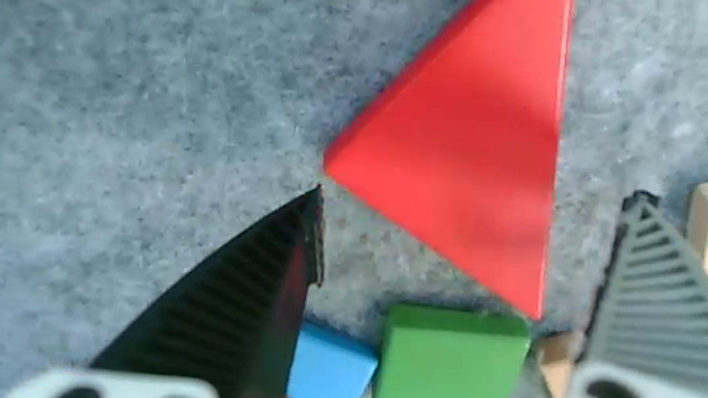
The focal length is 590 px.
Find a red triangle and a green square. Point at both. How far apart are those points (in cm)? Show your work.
Red triangle: pixel (478, 153), depth ~ 11.9 cm
Green square: pixel (445, 363), depth ~ 14.9 cm
Offset across the image ~ 5.4 cm
Depth offset = 14.9 - 11.9 = 3.0 cm
Total distance = sqrt(offset across the image**2 + depth offset**2) = sqrt(5.4**2 + 3.0**2) = 6.2 cm
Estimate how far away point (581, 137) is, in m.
0.126
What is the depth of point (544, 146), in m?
0.117
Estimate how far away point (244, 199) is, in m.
0.137
